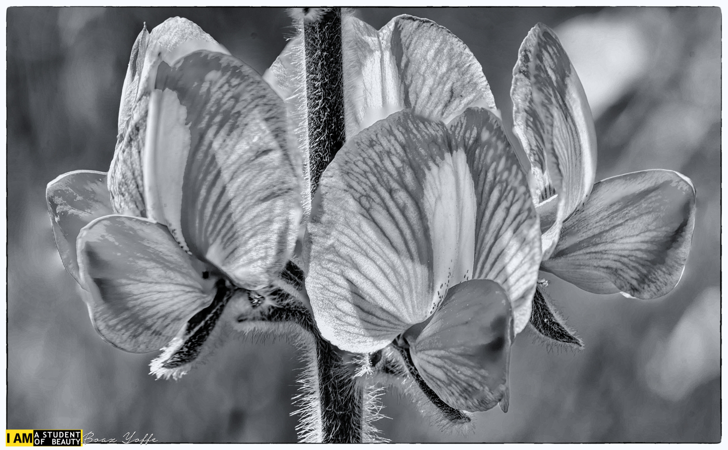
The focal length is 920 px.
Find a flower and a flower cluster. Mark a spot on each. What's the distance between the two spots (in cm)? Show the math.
Flower: at (180, 200), depth ≈ 7.2 cm
Flower cluster: at (370, 208), depth ≈ 6.9 cm
Offset in the image plane ≈ 1.5 cm
Depth offset = 7.2 − 6.9 = 0.3 cm
Straight-line distance = √(offset in the image plane² + depth offset²) = √(1.5² + 0.3²) = 1.5 cm
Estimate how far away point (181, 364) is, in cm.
7.4
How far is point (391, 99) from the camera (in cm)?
8.2
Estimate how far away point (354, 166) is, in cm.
6.8
